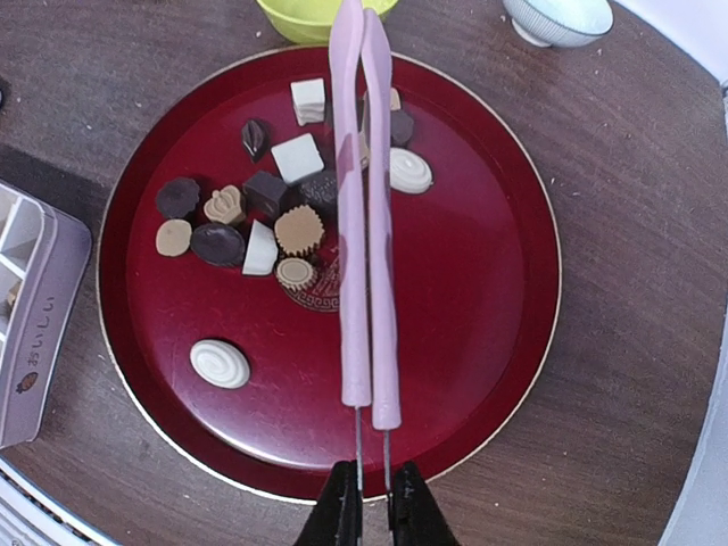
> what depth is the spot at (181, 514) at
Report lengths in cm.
20.7 cm
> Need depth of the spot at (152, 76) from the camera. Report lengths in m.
0.256 m
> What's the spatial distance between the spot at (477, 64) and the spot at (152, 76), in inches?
10.7 in
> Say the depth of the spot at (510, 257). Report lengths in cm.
25.6 cm
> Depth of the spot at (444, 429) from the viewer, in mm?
233 mm
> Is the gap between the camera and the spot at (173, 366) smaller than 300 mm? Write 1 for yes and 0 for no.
1
